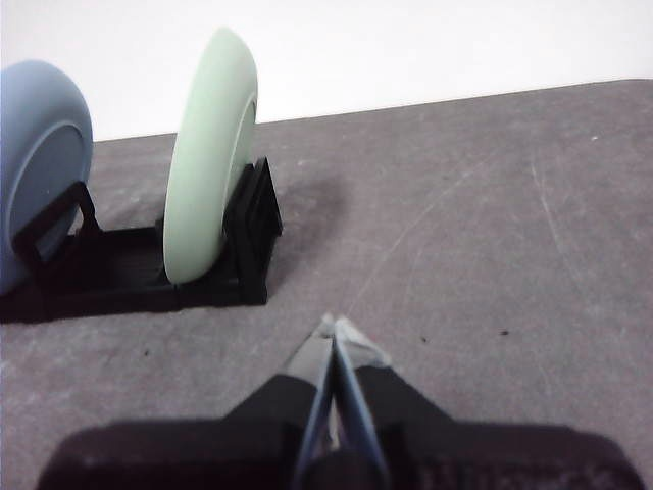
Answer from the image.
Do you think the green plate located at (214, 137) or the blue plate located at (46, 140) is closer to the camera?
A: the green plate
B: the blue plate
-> A
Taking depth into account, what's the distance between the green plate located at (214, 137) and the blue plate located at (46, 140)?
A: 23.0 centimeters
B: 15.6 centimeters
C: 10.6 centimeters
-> B
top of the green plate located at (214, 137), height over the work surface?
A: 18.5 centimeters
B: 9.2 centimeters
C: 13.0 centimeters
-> A
